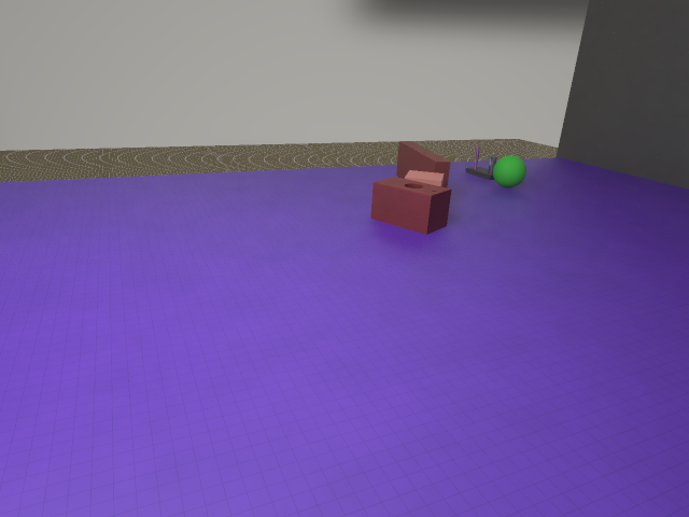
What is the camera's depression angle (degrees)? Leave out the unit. 22
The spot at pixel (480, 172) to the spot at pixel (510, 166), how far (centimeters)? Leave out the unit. 13
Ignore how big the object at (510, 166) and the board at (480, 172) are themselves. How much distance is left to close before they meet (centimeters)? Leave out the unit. 4
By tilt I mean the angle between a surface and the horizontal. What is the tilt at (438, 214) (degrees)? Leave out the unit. 90
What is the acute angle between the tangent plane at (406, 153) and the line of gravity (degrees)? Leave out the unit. 1
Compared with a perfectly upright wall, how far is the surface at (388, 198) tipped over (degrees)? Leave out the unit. 0
